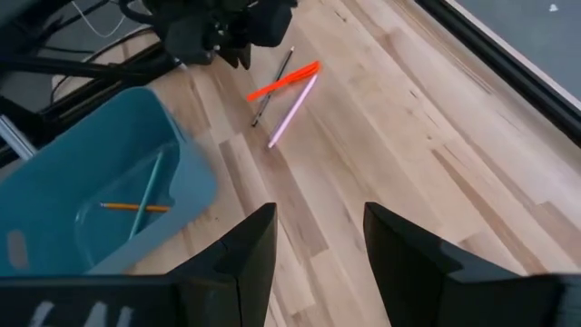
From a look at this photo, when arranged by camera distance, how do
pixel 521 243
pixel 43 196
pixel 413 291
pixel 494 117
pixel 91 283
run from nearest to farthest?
pixel 91 283 < pixel 413 291 < pixel 521 243 < pixel 494 117 < pixel 43 196

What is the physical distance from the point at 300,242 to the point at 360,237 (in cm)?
7.8

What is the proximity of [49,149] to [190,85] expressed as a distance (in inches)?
9.65

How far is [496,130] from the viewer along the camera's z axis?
1.260ft

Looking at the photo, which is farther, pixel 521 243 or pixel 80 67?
pixel 80 67

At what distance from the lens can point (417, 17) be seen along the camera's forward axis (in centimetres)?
48.8

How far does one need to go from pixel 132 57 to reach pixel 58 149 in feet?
0.941

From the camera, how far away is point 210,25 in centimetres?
33.2

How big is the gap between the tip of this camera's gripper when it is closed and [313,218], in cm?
29.6

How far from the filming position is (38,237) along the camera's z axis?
1.396 feet

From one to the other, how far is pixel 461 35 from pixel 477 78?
0.079m

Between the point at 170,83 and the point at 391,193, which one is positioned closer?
the point at 391,193

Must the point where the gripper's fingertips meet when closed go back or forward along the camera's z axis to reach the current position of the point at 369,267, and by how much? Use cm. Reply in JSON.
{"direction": "forward", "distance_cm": 25.0}

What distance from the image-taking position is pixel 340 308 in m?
0.349

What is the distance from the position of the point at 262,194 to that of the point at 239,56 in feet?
0.661

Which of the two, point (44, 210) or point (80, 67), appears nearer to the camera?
point (44, 210)

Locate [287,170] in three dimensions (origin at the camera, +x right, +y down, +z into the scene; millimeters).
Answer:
(-12, 10, 438)

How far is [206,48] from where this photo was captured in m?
0.334

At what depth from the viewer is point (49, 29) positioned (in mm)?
2442

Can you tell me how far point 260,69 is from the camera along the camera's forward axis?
531 mm

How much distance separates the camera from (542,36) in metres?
1.357

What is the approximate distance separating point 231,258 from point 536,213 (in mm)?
400

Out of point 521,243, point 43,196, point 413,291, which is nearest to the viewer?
point 413,291

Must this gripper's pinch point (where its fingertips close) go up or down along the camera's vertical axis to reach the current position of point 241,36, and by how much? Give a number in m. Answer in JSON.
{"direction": "up", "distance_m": 0.180}

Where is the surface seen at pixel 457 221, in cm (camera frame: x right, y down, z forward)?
(19.5, 6.9, 35.4)

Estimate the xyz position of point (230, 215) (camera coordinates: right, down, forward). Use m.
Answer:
(-0.096, 0.076, 0.433)

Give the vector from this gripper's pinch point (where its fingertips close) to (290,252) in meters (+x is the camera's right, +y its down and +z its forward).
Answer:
(-0.017, 0.098, 0.281)
